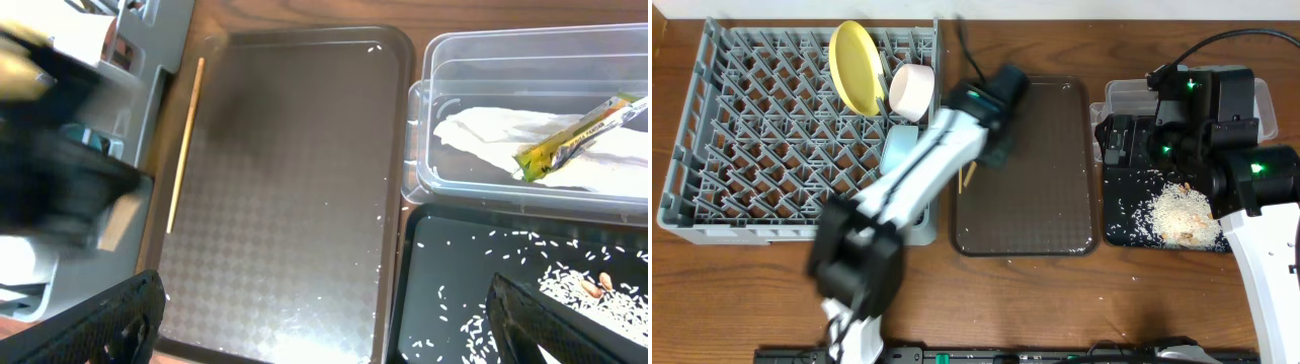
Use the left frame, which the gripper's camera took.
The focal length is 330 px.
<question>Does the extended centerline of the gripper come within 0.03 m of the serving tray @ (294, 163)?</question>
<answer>no</answer>
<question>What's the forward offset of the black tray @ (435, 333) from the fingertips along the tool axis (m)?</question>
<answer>about 0.159 m</answer>
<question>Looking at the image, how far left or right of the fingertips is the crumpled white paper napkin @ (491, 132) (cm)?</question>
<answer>right 16.6 cm</answer>
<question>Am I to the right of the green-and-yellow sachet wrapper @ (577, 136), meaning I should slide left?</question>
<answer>no</answer>
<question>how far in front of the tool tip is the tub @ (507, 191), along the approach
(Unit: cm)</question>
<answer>about 16.6 cm</answer>
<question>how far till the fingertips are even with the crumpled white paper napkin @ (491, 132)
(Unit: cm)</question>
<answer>about 24.2 cm</answer>
